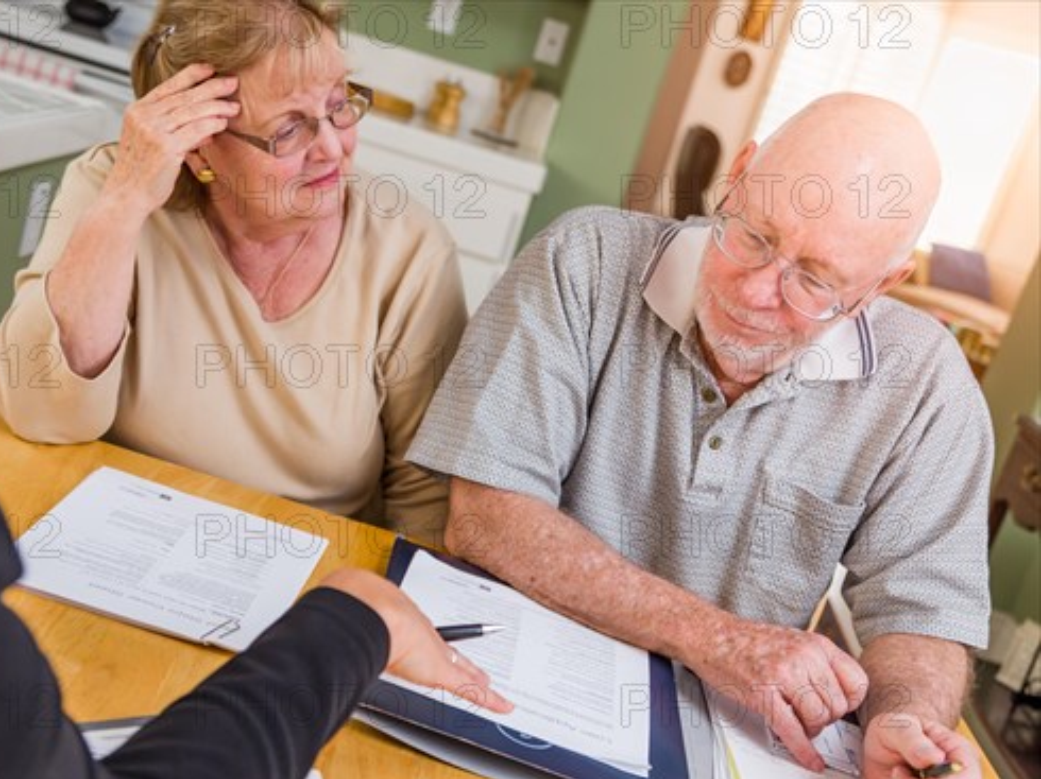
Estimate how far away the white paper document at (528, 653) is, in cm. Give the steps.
Edges: (399, 588), (650, 687)
Real size ≈ 25.3 cm
Size in pixels = √((650 - 399)² + (687 - 588)²) = 270 px
Focal length ≈ 1330 px
Depth = focal length · real size / size in pixels = 1330 · 25.3 / 270 = 124.6 cm
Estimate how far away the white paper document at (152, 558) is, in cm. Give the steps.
Edges: (38, 519), (294, 602)
Real size ≈ 25.5 cm
Size in pixels = √((294 - 38)² + (602 - 519)²) = 269 px
Depth = focal length · real size / size in pixels = 1330 · 25.5 / 269 = 126.1 cm
